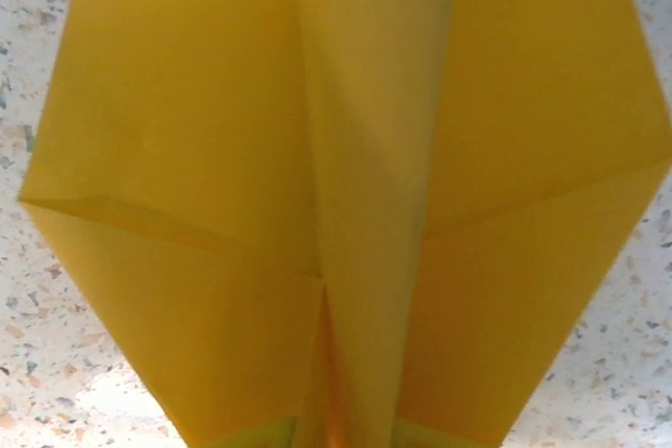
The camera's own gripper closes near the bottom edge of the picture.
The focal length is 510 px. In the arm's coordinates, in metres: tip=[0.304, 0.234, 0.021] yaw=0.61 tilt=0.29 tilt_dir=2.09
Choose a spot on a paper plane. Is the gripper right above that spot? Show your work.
Paper plane: at (175, 132)
Going straight down, the gripper lands at: (336, 416)
Gap right in the picture ~ -0.029 m
Gap up in the picture ~ 0.056 m
Picture right, in the arm's axes = (cos(yaw), sin(yaw)) = (cos(0.61), sin(0.61)) = (0.820, 0.573)
Picture up, in the arm's axes = (-sin(yaw), cos(yaw)) = (-0.573, 0.820)
Move = gap right * picture right + gap up * picture up = -0.029 * (0.820, 0.573) + 0.056 * (-0.573, 0.820) = (-0.056, 0.029) m
New position = tip + move = (0.304, 0.234) + (-0.056, 0.029) = (0.248, 0.263) m
Length of the move = sqrt((-0.056)**2 + 0.029**2) = 0.063 m
Lined up (within 0.02 m)? 0.063 >= 0.02, so no
